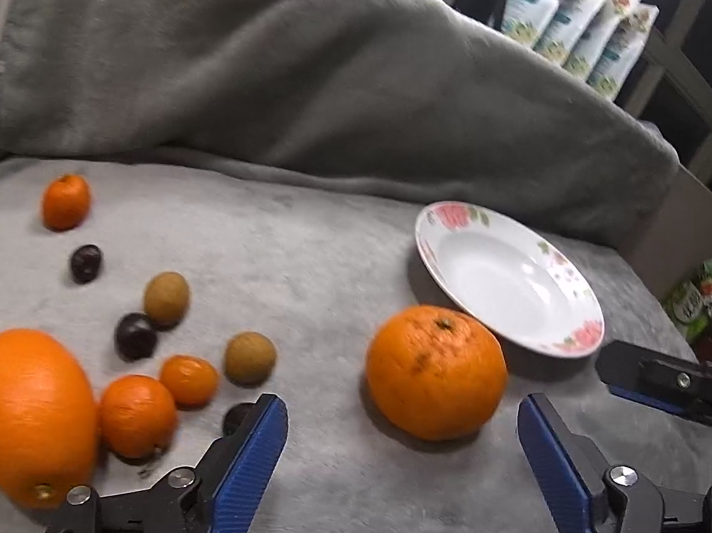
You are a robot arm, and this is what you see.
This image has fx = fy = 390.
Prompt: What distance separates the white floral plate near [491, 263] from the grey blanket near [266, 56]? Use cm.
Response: 26.1 cm

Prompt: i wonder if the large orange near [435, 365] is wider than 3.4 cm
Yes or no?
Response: yes

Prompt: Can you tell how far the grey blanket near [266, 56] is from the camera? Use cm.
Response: 24.4 cm

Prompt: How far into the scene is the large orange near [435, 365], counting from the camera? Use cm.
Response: 17.2 cm

